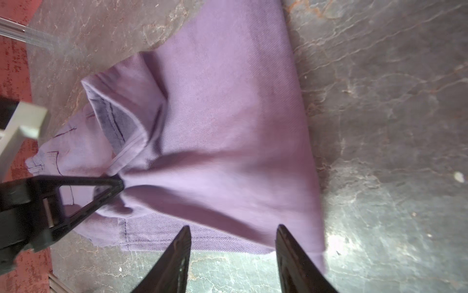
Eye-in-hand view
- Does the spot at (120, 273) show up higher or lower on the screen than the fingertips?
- Lower
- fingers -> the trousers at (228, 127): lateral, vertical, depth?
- Left by 0.4 centimeters, up by 3.3 centimeters, forward by 7.7 centimeters
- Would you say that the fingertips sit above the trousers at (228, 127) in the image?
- No
